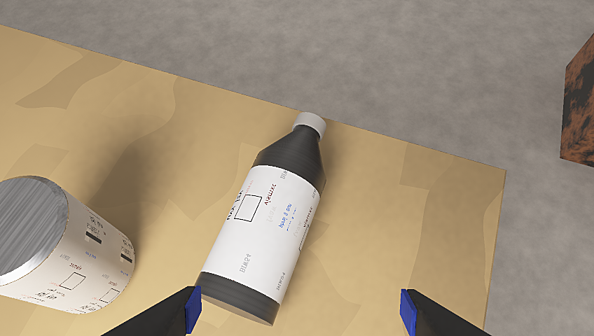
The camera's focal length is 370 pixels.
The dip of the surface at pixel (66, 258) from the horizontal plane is 90°.
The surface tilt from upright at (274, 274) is 43°.
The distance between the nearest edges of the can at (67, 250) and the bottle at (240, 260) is 6.7 centimeters.
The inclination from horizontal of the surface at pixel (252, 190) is 28°.
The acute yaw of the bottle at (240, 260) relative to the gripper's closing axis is 71°.
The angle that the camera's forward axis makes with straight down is 29°.
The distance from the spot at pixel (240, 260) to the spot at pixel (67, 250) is 10.9 centimeters.
